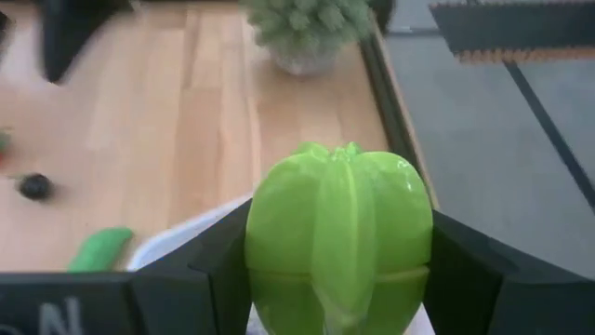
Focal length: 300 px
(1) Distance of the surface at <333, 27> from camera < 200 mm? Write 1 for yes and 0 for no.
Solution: 0
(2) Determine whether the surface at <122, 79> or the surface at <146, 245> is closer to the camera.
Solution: The surface at <146, 245>
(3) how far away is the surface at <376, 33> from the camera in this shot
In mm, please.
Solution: 409 mm
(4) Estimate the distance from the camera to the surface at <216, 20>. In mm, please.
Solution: 428 mm
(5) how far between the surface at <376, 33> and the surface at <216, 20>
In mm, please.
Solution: 225 mm
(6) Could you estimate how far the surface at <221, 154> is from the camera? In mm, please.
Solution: 331 mm
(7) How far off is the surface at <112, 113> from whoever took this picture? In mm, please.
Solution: 344 mm
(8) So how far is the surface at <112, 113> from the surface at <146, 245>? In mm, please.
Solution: 212 mm
